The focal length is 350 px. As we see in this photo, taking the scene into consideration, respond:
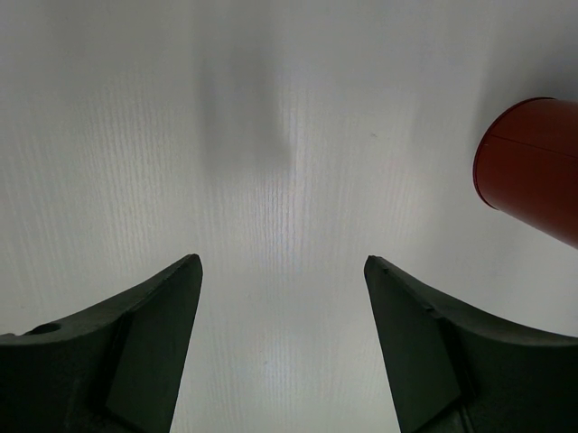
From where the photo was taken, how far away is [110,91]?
0.626 feet

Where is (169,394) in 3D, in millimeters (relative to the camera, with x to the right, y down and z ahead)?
(-38, 55, 110)

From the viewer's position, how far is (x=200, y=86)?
0.651 ft

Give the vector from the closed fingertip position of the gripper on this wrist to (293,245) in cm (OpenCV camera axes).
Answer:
(0.4, -0.1, 10.2)

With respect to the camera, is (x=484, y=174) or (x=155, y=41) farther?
(x=484, y=174)

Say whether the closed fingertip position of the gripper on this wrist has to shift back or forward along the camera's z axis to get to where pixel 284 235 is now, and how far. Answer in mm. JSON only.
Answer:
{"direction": "forward", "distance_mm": 98}

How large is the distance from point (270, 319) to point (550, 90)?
260mm

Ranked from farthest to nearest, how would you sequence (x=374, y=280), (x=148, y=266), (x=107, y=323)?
(x=148, y=266) > (x=374, y=280) > (x=107, y=323)

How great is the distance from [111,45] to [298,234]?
157mm

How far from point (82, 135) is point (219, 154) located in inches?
3.00

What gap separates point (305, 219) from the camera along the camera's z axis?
245 mm

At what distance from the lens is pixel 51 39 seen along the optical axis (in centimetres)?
17.6

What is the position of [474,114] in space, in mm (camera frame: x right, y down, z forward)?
(126, -72, 238)

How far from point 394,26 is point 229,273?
190mm

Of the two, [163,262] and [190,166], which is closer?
[190,166]

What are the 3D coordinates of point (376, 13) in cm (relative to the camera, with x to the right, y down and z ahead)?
(4.9, -11.9, 20.1)

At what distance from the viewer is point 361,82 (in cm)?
21.5

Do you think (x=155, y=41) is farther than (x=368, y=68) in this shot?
No

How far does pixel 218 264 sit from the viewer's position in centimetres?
24.5

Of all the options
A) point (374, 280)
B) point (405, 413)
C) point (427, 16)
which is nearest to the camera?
point (405, 413)

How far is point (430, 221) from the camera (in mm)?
266

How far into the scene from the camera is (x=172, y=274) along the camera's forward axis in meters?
0.118

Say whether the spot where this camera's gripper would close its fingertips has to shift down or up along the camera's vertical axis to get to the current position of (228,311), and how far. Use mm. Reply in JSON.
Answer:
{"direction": "down", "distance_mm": 49}

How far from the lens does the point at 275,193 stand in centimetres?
23.3

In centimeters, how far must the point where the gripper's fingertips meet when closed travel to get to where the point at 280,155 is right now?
9.6

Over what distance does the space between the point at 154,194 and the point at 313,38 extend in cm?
13.2

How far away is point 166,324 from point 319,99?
0.160m
